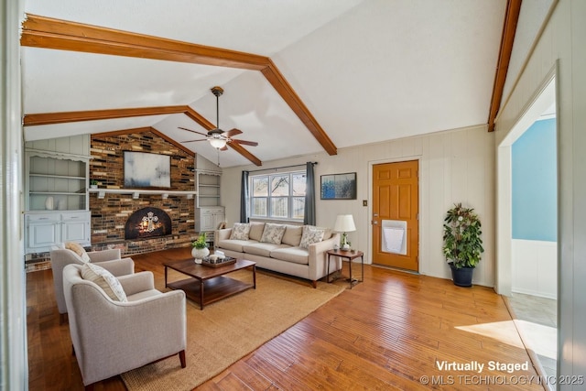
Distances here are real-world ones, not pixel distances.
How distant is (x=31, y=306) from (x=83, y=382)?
240 centimetres

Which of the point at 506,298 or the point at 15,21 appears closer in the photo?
the point at 15,21

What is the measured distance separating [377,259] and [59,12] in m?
5.31

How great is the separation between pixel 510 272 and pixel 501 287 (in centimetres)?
24

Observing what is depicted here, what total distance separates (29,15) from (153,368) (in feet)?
9.37

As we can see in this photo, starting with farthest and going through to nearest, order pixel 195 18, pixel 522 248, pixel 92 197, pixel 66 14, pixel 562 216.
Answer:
pixel 92 197 → pixel 522 248 → pixel 195 18 → pixel 66 14 → pixel 562 216

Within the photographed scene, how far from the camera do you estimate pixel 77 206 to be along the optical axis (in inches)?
219

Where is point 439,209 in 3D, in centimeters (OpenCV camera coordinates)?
(247, 23, 423)

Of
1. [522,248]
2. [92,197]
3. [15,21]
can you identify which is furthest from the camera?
[92,197]

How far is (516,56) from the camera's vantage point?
2.49 meters

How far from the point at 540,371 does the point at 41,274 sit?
7.11m

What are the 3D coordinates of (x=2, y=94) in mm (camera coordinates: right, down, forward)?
(-540, -187, 464)

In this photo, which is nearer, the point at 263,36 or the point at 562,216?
the point at 562,216

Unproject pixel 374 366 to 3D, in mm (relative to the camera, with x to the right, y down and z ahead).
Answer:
(679, 1420, 2070)

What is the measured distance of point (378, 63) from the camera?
10.7 ft

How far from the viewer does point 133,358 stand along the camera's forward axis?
1.83 m

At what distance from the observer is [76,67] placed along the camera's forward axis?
2.52 metres

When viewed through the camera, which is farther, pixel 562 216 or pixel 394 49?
pixel 394 49

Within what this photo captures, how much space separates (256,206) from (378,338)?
538 cm

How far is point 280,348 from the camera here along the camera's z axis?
2322mm

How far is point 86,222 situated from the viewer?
17.4 ft

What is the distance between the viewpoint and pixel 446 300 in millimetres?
3322

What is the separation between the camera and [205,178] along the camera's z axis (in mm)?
8102
